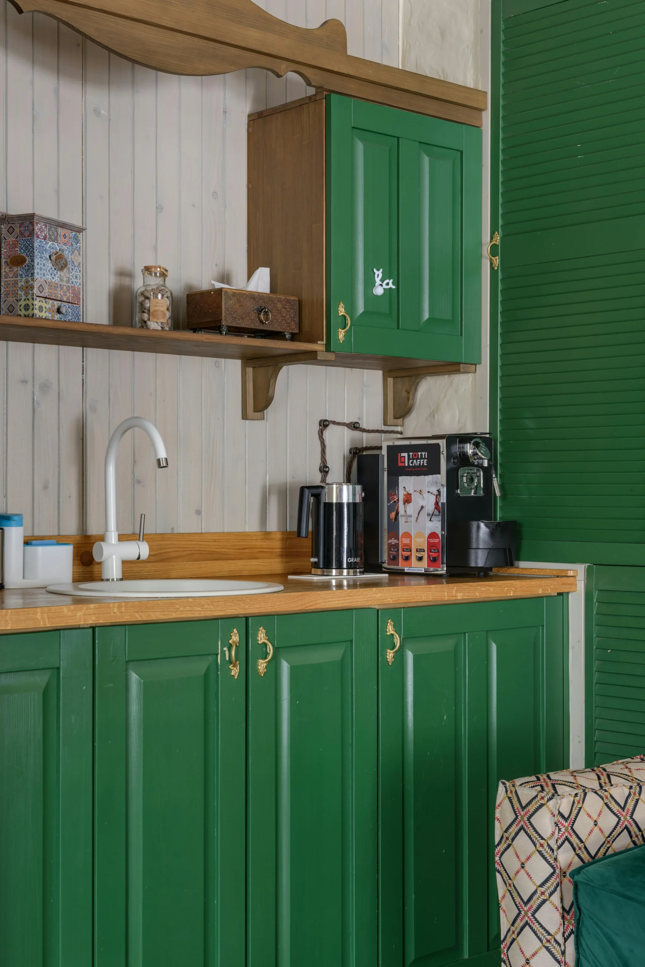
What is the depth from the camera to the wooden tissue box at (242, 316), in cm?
251.2
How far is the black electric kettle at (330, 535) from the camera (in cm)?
266.0
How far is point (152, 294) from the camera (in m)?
2.459
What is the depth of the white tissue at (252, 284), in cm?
263.3
